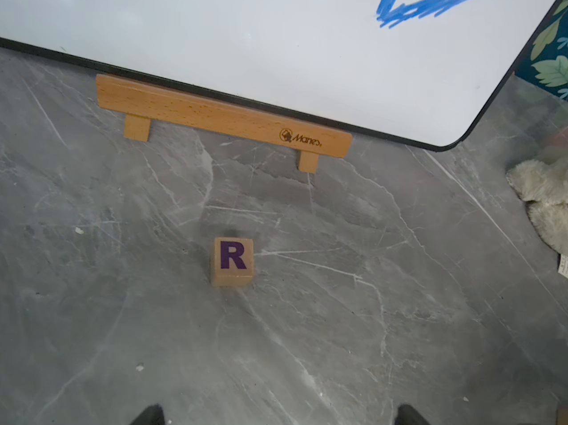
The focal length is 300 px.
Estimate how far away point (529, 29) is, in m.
0.232
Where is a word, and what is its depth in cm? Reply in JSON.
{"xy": [437, 4], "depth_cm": 21.2}
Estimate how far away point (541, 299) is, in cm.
35.5
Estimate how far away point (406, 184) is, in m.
0.339
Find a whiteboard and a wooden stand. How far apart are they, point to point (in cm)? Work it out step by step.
Whiteboard: at (392, 59), depth ≈ 23.2 cm
Wooden stand: at (146, 102), depth ≈ 20.7 cm
Offset across the image ≈ 18.5 cm
Depth offset = 23.2 − 20.7 = 2.5 cm
Distance = √(offset across the image² + depth offset²) = √(18.5² + 2.5²) = 18.7 cm
